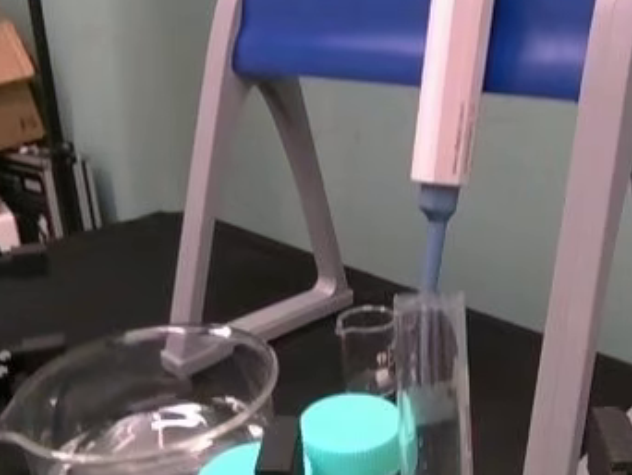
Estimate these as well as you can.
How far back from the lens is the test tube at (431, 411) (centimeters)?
The camera is 17.5 cm from the test tube at (431, 411).
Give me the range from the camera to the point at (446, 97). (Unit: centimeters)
Roughly 32.7 cm from the viewpoint.
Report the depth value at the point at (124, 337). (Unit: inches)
About 12.6 in from the camera.
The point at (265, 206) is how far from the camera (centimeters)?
Maybe 128.3 cm.
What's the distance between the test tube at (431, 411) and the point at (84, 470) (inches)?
Straight line: 5.0 in.
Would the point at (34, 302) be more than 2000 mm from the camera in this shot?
no
